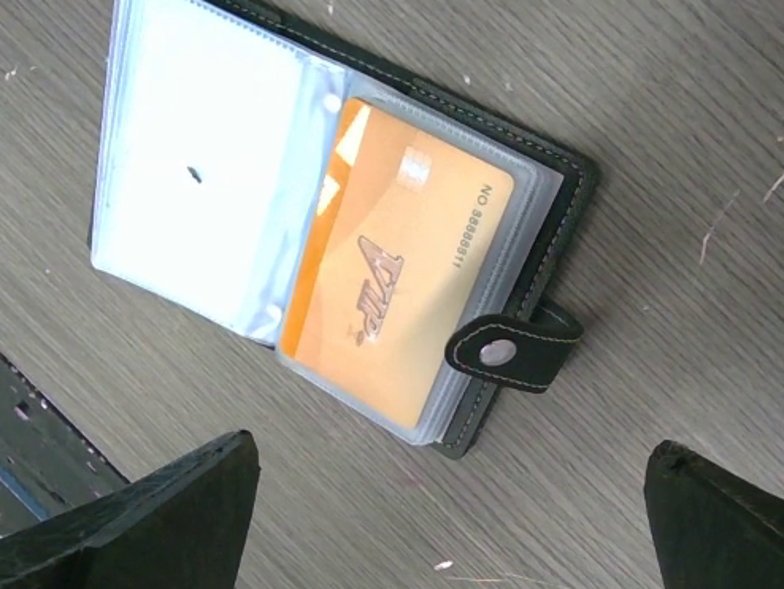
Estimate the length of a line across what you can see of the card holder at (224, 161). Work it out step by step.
True size ≈ 10.0 cm
Edges: (259, 344), (395, 66)
Size in the image = sqrt((395 - 259)^2 + (344 - 66)^2) = 309 px
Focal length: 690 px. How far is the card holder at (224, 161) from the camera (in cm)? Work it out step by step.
Depth = focal length * true size / size in the image = 690 * 10.0 / 309 = 22.3 cm
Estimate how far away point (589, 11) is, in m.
0.168
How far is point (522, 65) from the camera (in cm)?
17.8
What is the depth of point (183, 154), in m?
0.212
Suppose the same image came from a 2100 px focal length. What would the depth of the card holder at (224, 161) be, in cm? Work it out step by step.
Depth = focal length * true size / size in the image = 2100 * 10.0 / 309 = 68.0 cm
